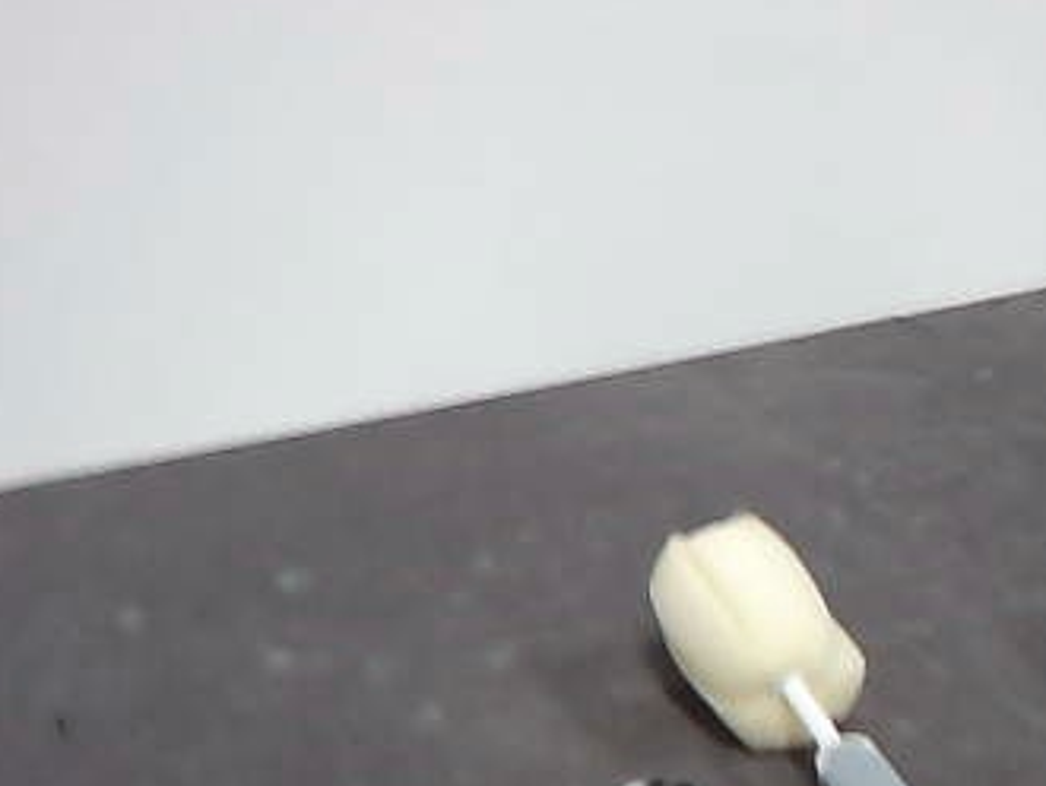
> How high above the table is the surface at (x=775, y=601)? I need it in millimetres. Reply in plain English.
It's 46 millimetres up.
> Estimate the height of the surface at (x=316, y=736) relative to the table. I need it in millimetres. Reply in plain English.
It's 0 millimetres up.
